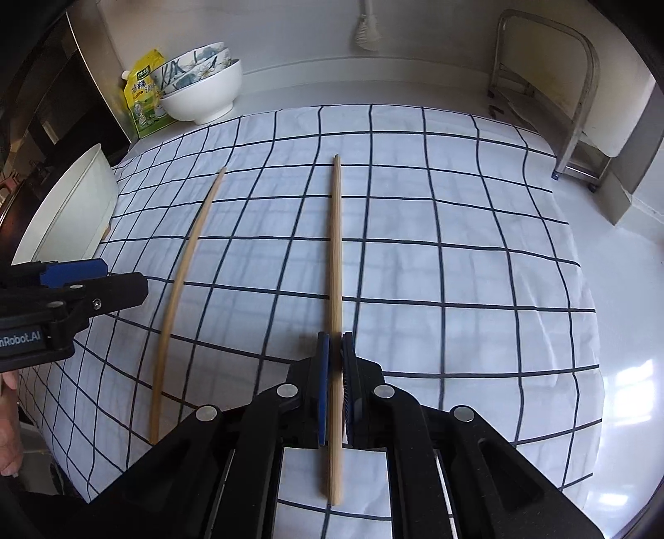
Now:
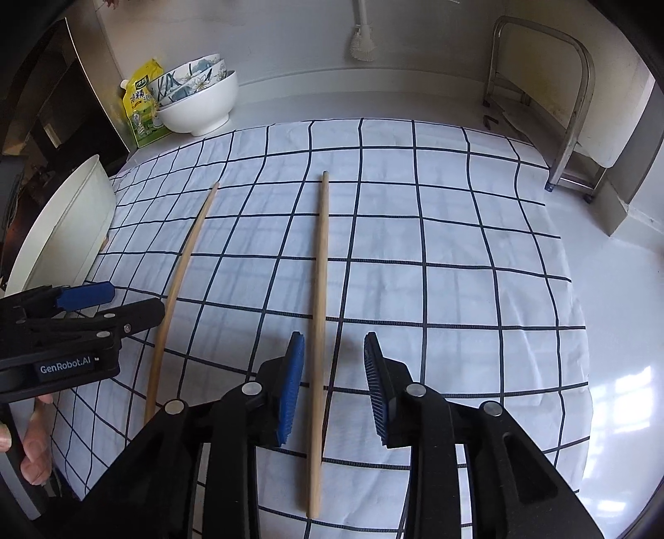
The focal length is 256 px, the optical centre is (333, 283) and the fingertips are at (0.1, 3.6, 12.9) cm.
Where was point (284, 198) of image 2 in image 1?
[294, 181]
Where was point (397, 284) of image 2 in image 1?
[413, 264]
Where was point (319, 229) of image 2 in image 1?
[332, 211]
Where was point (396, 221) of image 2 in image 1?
[410, 203]
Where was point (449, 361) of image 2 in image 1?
[467, 340]
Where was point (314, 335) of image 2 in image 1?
[330, 315]
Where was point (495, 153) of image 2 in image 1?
[504, 140]
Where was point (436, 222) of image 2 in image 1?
[449, 205]
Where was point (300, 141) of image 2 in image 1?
[309, 125]
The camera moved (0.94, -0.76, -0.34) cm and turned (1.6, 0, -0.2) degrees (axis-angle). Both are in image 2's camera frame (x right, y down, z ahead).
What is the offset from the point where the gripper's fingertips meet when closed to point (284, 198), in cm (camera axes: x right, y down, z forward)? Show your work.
Same point in image 1: (294, 181)
Lens distortion: small
Without the rotation = (294, 181) rotated by (-1.6, 0, 0.2) degrees = (295, 189)
Disparity in x = 295 - 284 = 11 px
Pixels from centre = 295 - 333 = -38 px
Depth = (focal length * move right - pixels from centre * move ahead) / disparity = (256 * 0.94 - (-38) * (-0.34)) / 11 = (240.64 - 12.92) / 11 = 227.72 / 11 = 20.7 cm
Right of the camera ~ -4.2 cm
Down from the camera ~ -7.2 cm
Offset = (right, down, depth) - fingertips = (-4.2, -7.2, 20.7) - (0.1, 3.6, 12.9) = (-4.3, -10.8, 7.8) cm
Is that point where the fingertips would close? no
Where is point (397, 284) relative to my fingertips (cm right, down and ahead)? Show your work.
Same point in image 1: (413, 264)
Lens distortion: too large to triangulate
Depth ~ 14.9 cm
Right of the camera = (x - centre x) * depth / focal length = (397 - 333) * 14.9 / 256 = 3.7 cm
Down from the camera = (y - centre y) * depth / focal length = (284 - 283) * 14.9 / 256 = 0.1 cm
Offset = (right, down, depth) - fingertips = (3.7, 0.1, 14.9) - (0.1, 3.6, 12.9) = (3.6, -3.5, 2.0) cm
Is that point where the fingertips would close? no
